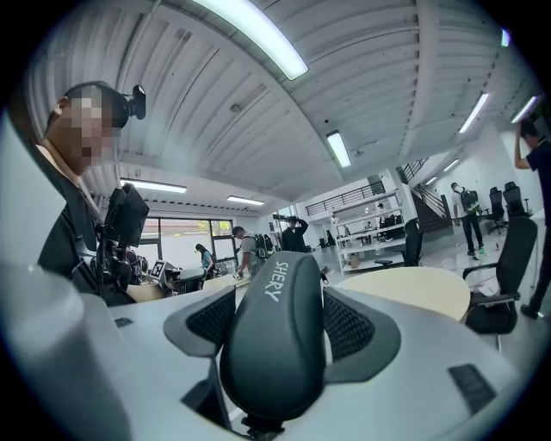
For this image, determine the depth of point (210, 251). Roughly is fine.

About 417 centimetres

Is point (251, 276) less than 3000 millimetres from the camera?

Yes

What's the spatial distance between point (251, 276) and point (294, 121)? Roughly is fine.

About 257 centimetres

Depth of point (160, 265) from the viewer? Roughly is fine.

About 33 centimetres

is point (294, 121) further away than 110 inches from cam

No

